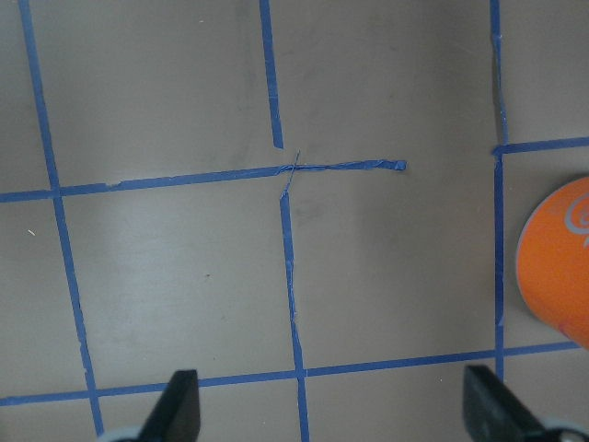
In terms of distance to the camera, which is greater: the surface at (97, 46) or the surface at (399, 412)? Answer in JSON.
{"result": "surface at (399, 412)"}
Distance between the surface at (538, 172) and the surface at (422, 201) please
Measure in mm. Answer in JSON.
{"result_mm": 132}
From the camera, how far is the surface at (422, 201) (mm)? Answer in JSON.
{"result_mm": 473}
please estimate depth for the surface at (538, 172)
Measure in mm. Answer in JSON.
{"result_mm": 472}
What's the camera depth reading for the table seen at (333, 414) (mm)? Answer in JSON.
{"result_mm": 513}
is the surface at (271, 50) further away than 900 millimeters from cam
Answer in JSON.
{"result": false}
